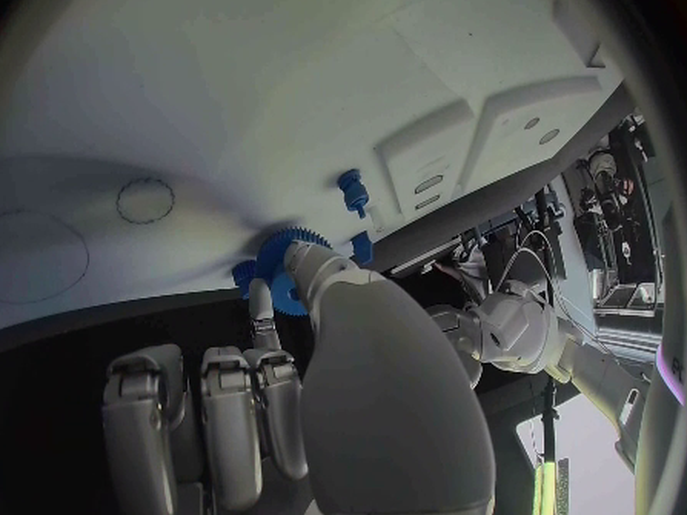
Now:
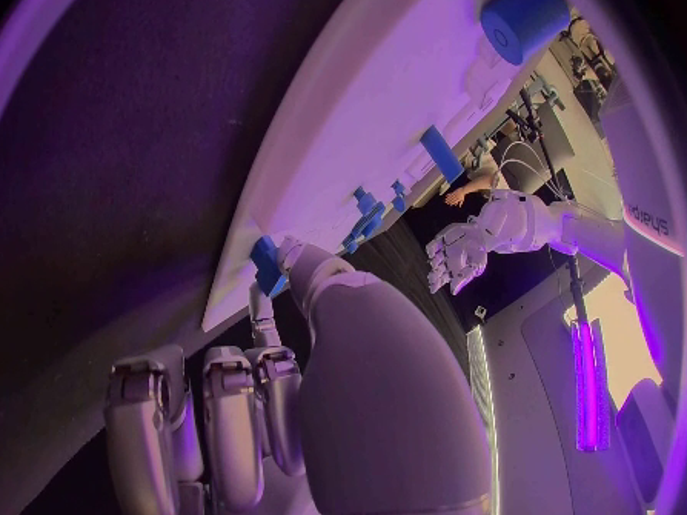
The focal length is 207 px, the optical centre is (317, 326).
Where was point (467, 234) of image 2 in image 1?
[462, 328]
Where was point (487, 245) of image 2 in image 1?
[485, 354]
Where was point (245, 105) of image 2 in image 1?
moved
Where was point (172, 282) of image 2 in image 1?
moved
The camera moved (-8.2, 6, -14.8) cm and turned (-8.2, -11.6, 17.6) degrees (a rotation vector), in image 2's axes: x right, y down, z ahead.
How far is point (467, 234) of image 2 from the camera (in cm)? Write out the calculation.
Match in image 1: (462, 328)
Lens distortion: too large to triangulate
Depth ≈ 35.2 cm
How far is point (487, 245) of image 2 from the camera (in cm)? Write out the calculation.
Match in image 1: (485, 354)
Lens distortion: too large to triangulate
Depth ≈ 33.1 cm
